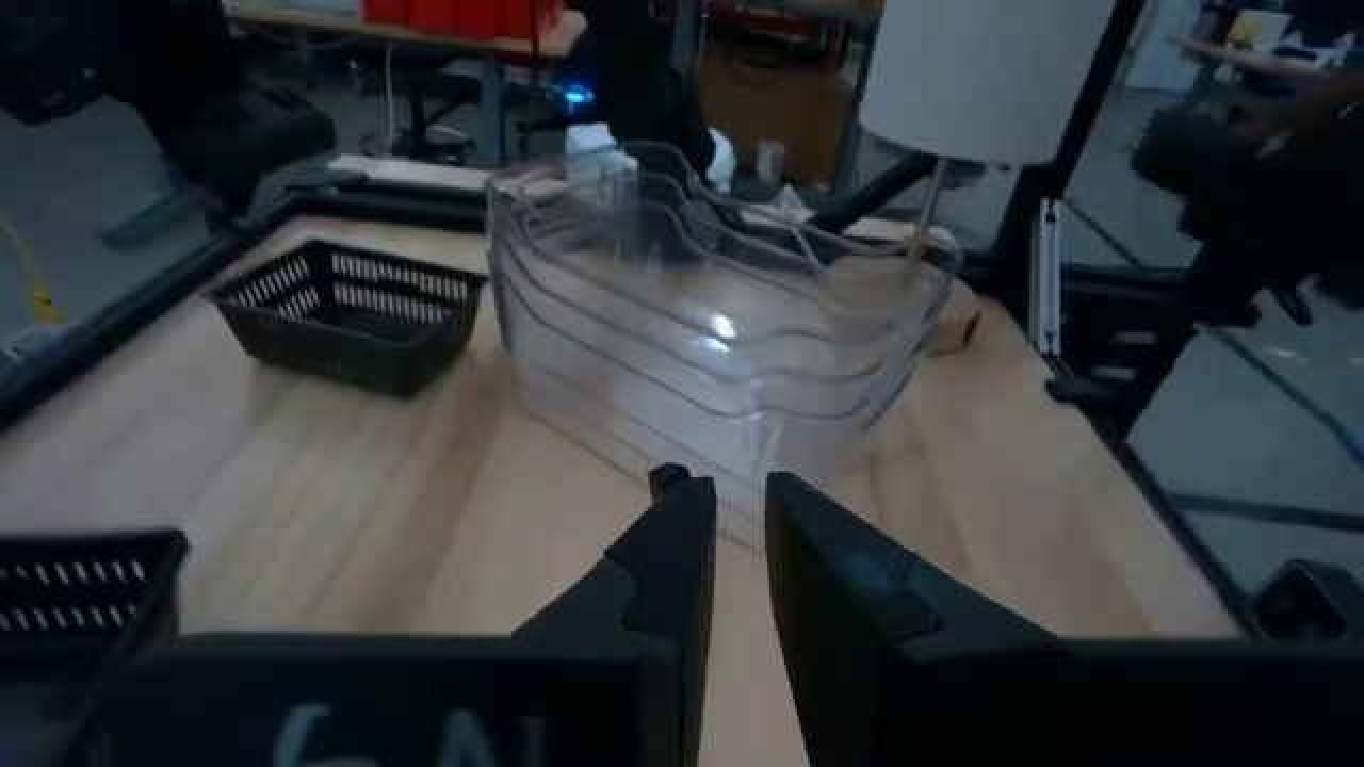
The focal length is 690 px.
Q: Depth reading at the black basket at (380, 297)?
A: about 22in
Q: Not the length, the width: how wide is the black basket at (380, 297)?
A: about 7in
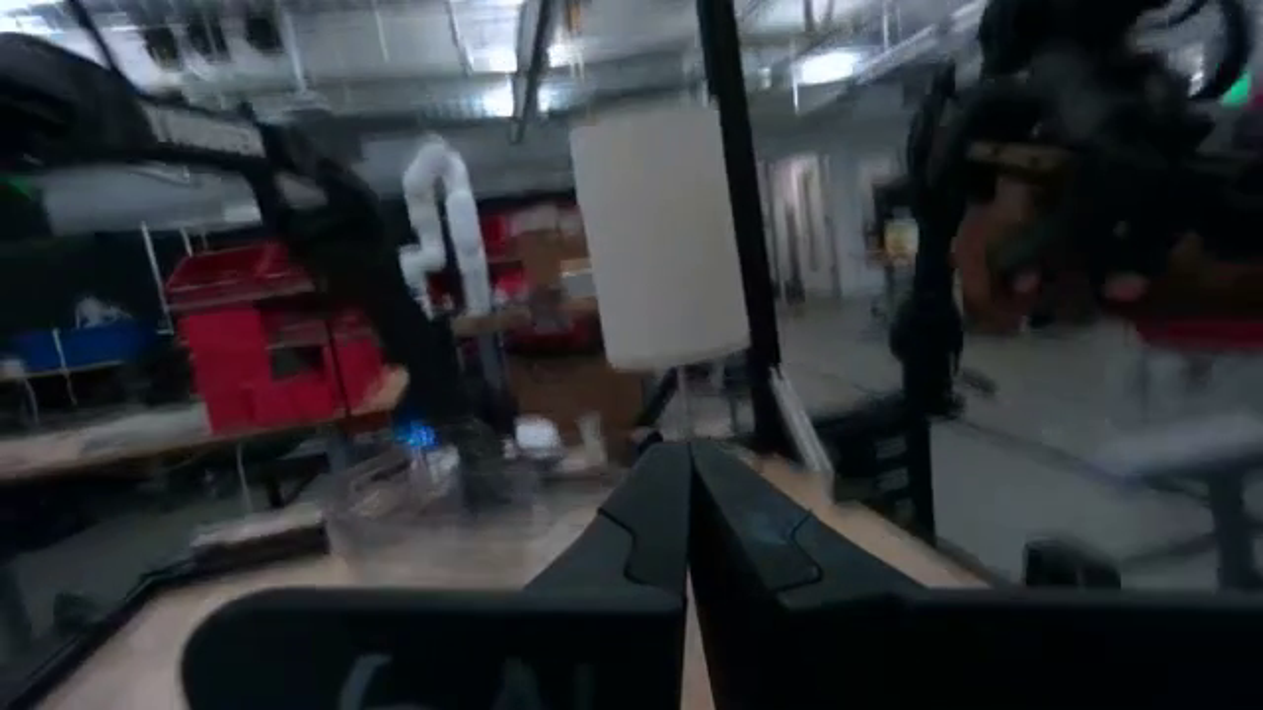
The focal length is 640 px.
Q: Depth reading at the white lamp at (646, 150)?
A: about 23in
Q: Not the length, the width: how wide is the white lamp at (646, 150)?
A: about 6in
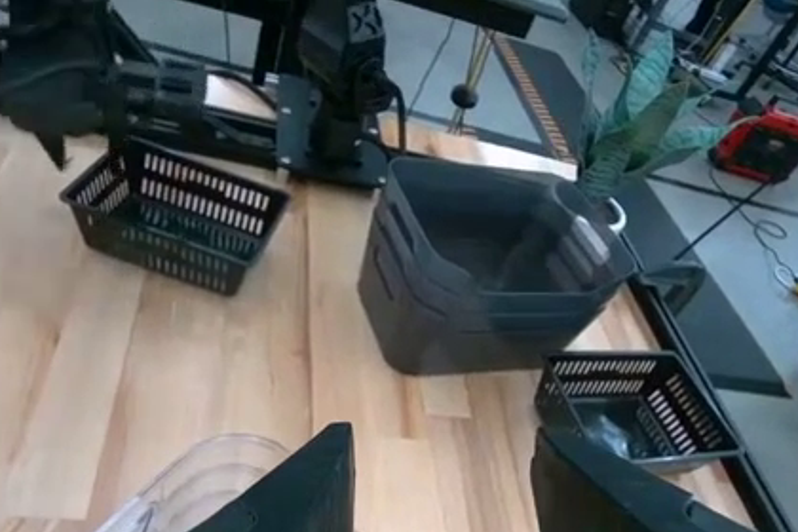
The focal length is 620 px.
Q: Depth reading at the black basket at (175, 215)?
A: about 23in
